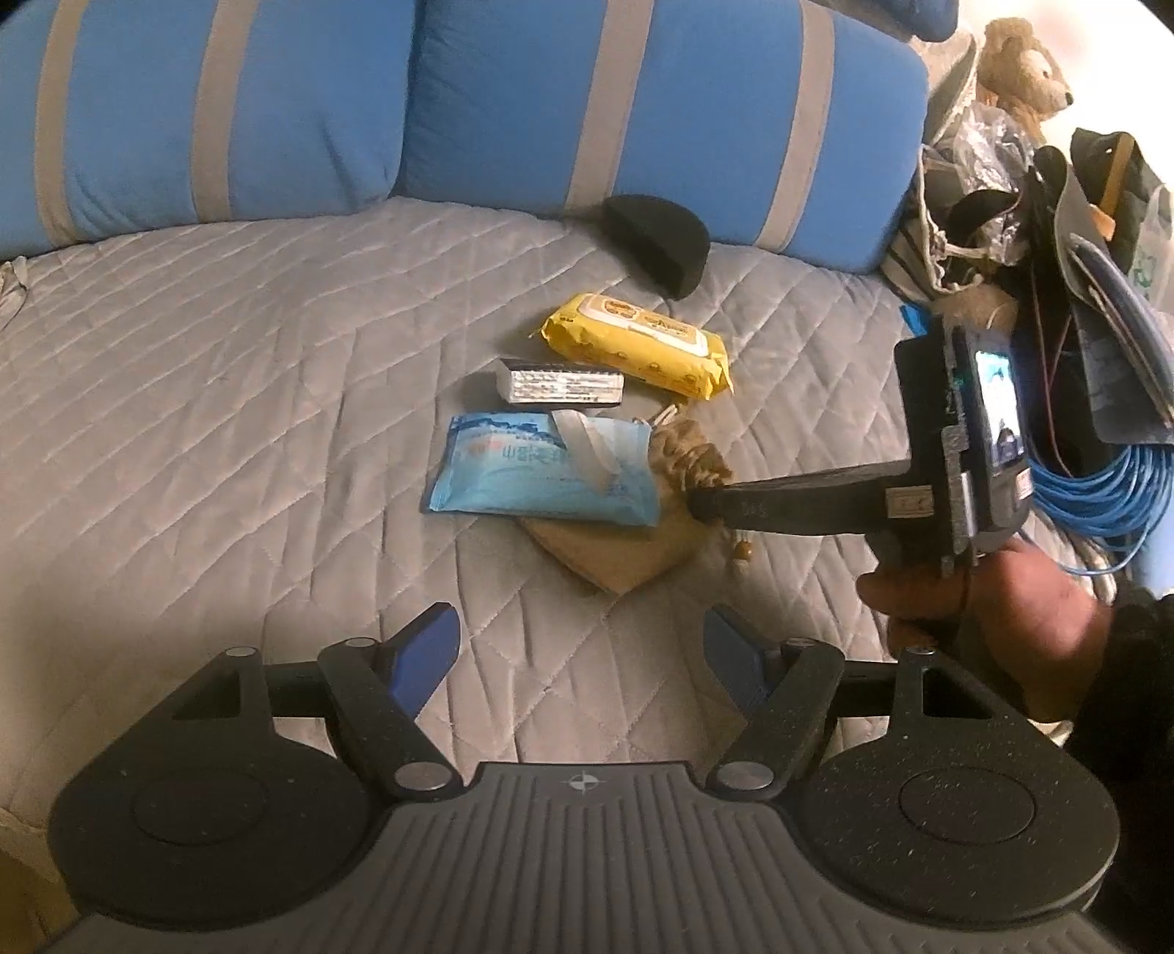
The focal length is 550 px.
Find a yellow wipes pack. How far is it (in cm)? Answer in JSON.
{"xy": [596, 329], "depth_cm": 35.8}
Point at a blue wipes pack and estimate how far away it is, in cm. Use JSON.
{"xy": [511, 465], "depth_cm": 30.5}
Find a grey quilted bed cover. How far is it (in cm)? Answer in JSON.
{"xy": [226, 409], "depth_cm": 30.1}
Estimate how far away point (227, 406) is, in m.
0.303
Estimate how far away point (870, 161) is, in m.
0.488
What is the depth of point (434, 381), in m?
0.356
